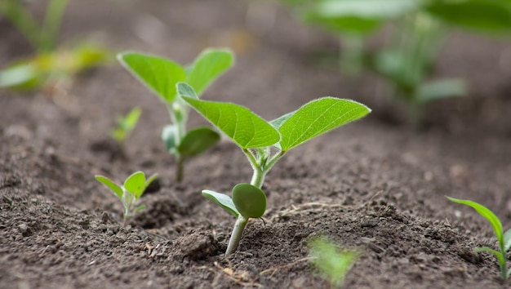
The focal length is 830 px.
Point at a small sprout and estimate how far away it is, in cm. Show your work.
Location: (265, 143)
Edge pixels: (203, 190), (334, 97)
Apparent size = √((334 − 203)² + (190 − 97)²) = 161 px
Actual size ≈ 6.0 cm
Depth = focal length × actual size ÷ apparent size = 830 × 6.0 ÷ 161 = 30.9 cm
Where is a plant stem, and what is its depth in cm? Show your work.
Location: (236, 235)
Edge pixels: (228, 255), (242, 216)
Apparent size = √((242 − 228)² + (255 − 216)²) = 41 px
Actual size ≈ 1.6 cm
Depth = focal length × actual size ÷ apparent size = 830 × 1.6 ÷ 41 = 32.4 cm
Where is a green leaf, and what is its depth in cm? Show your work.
Location: (237, 122)
Edge pixels: (183, 96), (276, 142)
Apparent size = √((276 − 183)² + (142 − 96)²) = 104 px
Actual size ≈ 3.9 cm
Depth = focal length × actual size ÷ apparent size = 830 × 3.9 ÷ 104 = 31.1 cm
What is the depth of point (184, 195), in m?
0.403
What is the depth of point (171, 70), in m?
0.377
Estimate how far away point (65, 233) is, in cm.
33.8
